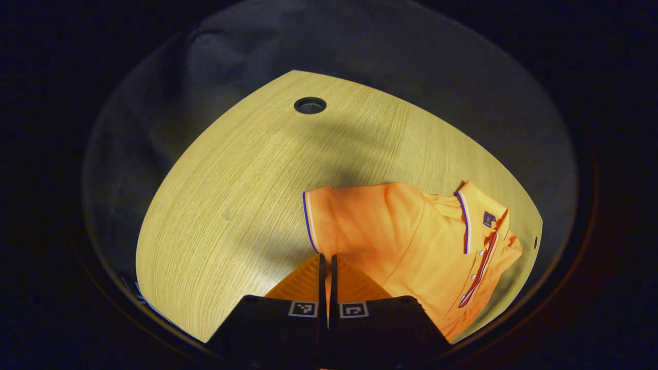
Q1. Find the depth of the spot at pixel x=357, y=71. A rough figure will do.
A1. 26 centimetres

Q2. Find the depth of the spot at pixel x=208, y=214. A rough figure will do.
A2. 16 centimetres

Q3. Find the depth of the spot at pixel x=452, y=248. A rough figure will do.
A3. 16 centimetres

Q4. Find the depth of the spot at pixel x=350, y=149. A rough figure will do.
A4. 21 centimetres

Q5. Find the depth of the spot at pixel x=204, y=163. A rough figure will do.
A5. 19 centimetres

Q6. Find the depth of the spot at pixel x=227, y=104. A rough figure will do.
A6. 40 centimetres

